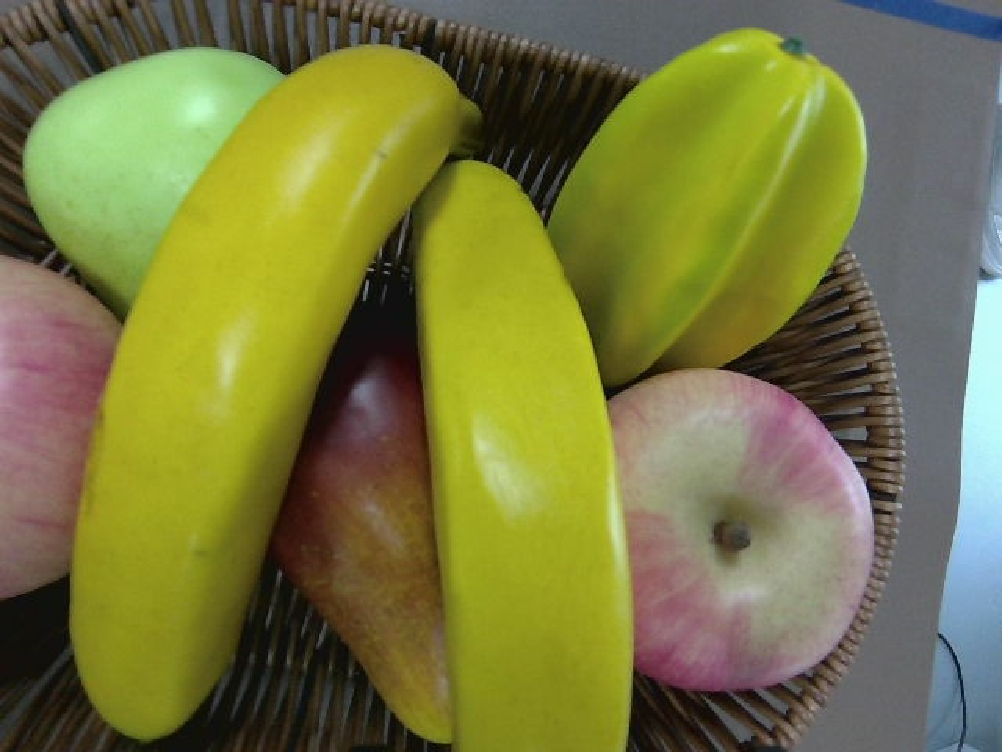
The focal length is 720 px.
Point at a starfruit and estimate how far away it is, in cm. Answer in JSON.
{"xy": [705, 204], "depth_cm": 16.3}
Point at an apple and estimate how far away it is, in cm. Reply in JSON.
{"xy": [738, 531], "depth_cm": 16.7}
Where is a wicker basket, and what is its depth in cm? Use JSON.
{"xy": [533, 93], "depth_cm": 21.7}
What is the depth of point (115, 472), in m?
0.137
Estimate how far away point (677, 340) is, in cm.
18.8
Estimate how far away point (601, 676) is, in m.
0.130
